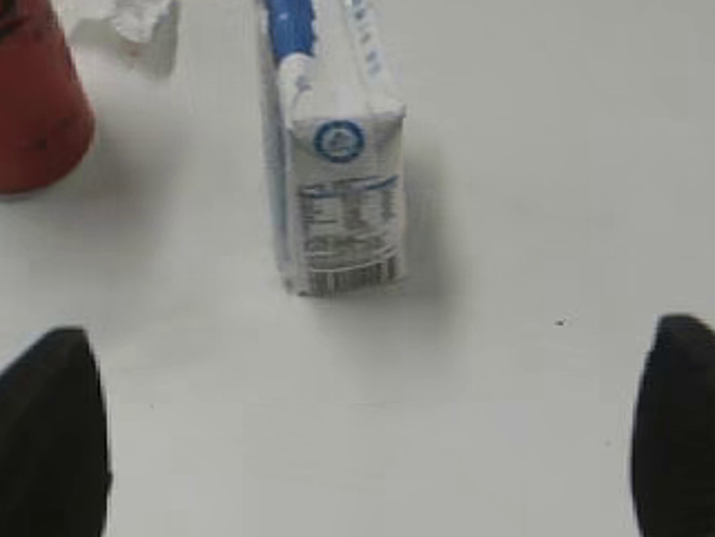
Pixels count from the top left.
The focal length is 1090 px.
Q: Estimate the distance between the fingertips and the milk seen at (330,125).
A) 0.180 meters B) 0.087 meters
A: A
